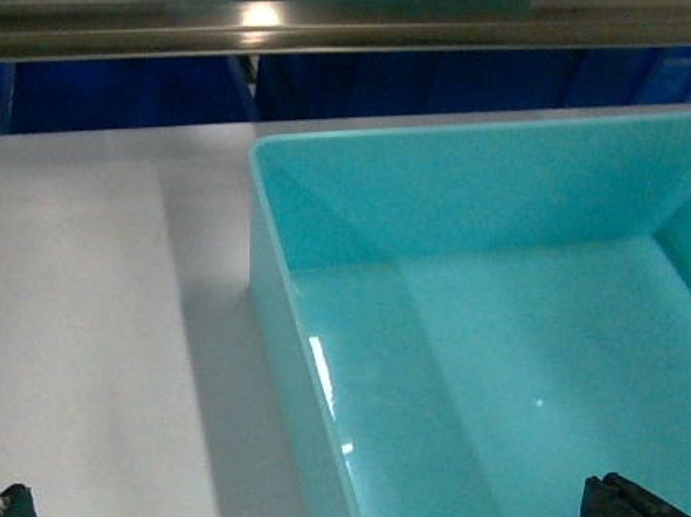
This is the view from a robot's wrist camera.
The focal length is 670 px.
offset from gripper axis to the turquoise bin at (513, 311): right by 150 mm / down by 112 mm
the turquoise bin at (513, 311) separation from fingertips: 340 mm
